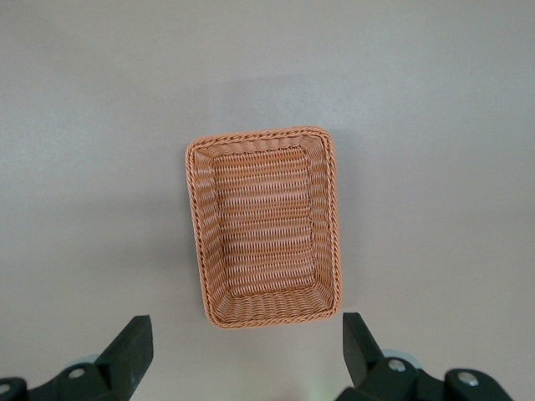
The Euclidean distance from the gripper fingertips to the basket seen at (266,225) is 17.6 in.
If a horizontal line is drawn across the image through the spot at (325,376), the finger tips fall above it.
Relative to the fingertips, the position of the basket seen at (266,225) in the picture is higher.
